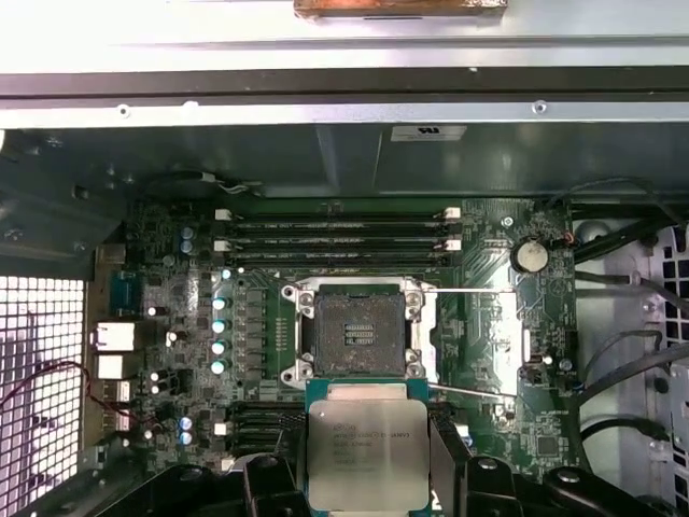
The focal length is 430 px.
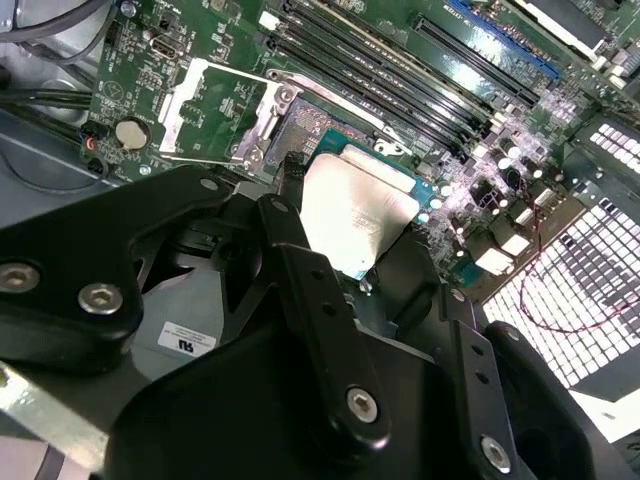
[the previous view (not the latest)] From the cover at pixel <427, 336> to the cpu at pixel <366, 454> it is 133 mm.
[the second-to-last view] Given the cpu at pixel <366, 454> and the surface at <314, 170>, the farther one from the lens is the surface at <314, 170>.
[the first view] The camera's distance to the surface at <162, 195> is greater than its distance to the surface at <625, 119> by 138 mm.
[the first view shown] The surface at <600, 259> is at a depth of 299 mm.
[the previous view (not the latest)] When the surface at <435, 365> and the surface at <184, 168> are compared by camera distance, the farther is the surface at <435, 365>.
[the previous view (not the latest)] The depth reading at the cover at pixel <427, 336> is 273 mm.
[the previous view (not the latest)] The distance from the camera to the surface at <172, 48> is 312 mm.
